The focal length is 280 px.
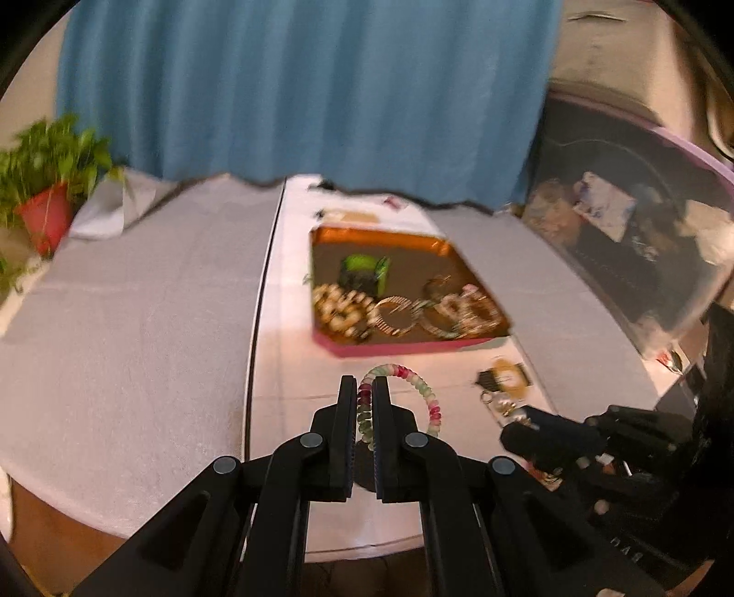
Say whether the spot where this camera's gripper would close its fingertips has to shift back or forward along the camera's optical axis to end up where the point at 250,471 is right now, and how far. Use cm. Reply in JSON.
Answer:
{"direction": "back", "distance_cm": 5.9}

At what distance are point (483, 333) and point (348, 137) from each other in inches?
18.64

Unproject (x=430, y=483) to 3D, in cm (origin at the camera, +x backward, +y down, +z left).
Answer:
(-6.2, 4.5, -1.7)

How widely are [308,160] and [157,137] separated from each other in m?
0.388

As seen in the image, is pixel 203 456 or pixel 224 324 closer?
pixel 203 456

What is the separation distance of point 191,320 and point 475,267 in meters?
0.446

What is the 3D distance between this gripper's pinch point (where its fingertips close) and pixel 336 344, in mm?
144

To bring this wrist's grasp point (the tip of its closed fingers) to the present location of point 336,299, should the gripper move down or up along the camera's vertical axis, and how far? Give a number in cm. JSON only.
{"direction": "up", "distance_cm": 4.8}

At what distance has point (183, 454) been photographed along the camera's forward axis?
174 mm

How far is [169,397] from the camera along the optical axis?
20.7 cm

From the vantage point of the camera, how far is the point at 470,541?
0.043 m

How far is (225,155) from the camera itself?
0.537 meters

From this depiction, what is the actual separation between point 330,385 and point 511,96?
0.747 m

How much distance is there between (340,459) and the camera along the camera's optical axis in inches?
2.96

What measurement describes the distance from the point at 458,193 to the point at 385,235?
0.904ft

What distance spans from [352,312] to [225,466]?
252mm

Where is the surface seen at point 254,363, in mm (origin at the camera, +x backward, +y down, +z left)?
(-257, 51, 107)

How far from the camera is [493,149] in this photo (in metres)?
0.576

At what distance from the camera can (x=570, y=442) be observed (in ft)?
0.337

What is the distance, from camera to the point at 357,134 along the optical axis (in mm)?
506

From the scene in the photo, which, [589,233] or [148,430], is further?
[589,233]

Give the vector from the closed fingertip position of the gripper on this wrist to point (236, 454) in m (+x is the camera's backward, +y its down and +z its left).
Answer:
(-0.058, 0.079, 0.102)

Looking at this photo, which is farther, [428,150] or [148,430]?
[428,150]

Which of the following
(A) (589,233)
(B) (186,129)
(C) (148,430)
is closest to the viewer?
(C) (148,430)

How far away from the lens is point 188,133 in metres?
0.442

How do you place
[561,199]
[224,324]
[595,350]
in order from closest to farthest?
[224,324], [595,350], [561,199]

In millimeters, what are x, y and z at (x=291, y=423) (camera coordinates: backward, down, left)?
(-220, 94, 61)
